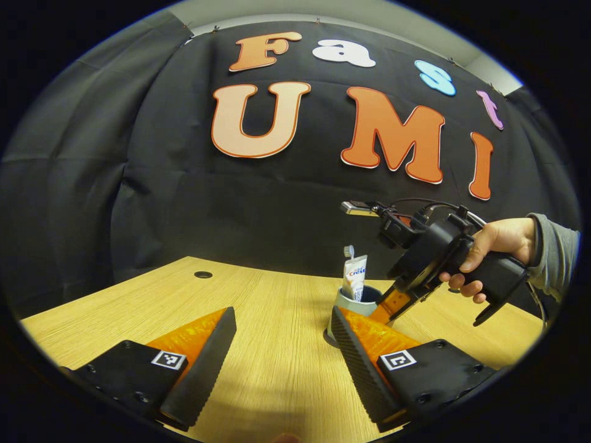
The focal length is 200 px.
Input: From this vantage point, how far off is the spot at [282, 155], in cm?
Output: 53.8cm
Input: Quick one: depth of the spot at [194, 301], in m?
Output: 0.367m
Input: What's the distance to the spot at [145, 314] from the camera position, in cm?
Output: 25.9cm
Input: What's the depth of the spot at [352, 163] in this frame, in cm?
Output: 53.3cm
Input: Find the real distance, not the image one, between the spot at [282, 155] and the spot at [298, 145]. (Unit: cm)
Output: 5.7cm
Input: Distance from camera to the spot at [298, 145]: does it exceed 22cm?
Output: yes
